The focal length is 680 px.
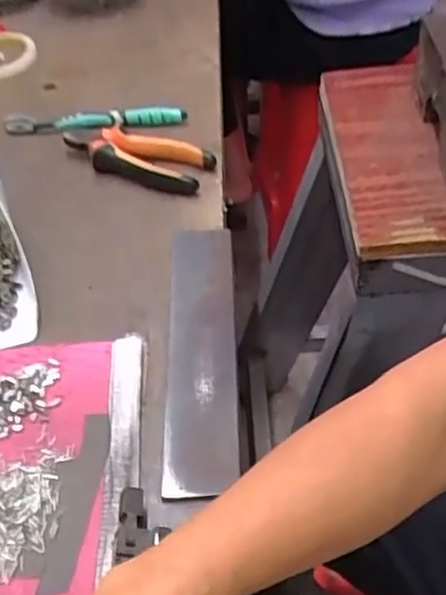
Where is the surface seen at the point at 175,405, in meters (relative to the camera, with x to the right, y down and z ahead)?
(-0.033, 0.074, 0.460)

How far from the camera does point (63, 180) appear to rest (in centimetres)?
66.0

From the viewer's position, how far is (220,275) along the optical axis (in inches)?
21.13

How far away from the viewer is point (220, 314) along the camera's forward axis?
1.674 ft

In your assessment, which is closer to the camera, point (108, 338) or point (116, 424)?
point (116, 424)

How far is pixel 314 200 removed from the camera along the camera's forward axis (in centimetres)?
92.1

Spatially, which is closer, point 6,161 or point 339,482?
point 339,482

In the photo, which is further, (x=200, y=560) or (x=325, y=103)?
(x=325, y=103)

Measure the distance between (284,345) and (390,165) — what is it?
54.0 cm

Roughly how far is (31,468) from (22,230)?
0.830 ft

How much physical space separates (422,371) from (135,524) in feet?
0.608

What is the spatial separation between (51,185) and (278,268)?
0.450 meters

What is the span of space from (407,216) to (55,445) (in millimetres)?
386

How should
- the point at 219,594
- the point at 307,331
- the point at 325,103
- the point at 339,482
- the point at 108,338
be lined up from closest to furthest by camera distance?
the point at 219,594 → the point at 339,482 → the point at 108,338 → the point at 325,103 → the point at 307,331

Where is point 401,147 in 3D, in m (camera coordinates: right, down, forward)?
(0.181, -0.150, 0.718)

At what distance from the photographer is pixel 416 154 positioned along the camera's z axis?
0.705 m

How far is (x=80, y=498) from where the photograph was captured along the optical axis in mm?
410

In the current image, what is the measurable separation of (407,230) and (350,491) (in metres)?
0.342

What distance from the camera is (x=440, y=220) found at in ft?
2.084

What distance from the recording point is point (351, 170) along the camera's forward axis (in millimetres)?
693

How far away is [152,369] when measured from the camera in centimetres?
49.2

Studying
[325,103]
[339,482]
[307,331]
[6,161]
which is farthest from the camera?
[307,331]

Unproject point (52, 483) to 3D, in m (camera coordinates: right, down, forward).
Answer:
(-0.108, 0.118, 0.417)
